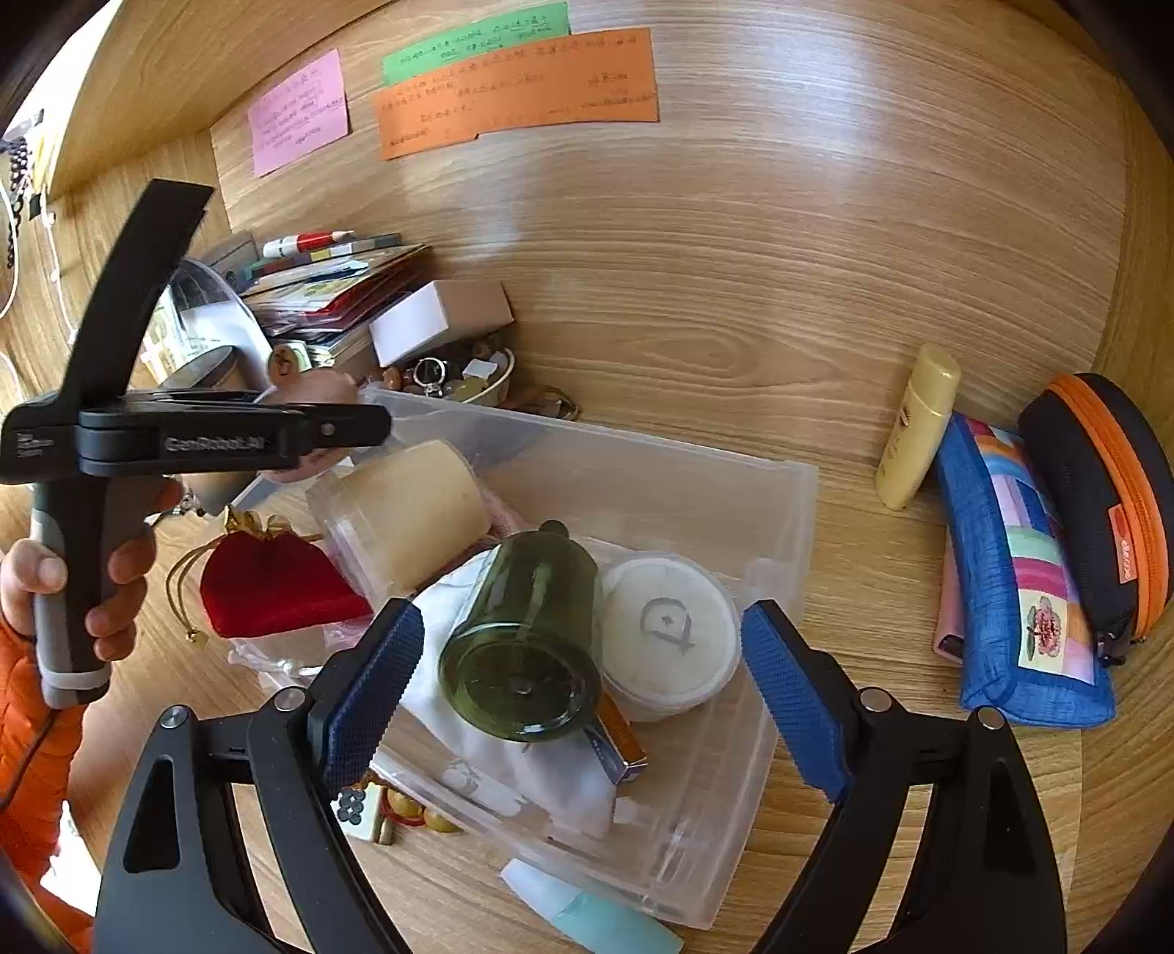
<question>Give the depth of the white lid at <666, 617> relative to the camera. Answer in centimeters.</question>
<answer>16.2 centimeters.</answer>
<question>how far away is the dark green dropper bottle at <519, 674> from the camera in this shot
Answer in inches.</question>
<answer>4.0 inches.</answer>
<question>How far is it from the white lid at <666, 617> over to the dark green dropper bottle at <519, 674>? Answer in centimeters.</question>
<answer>7.7 centimeters.</answer>
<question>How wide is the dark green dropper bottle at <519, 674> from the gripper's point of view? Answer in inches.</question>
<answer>1.3 inches.</answer>
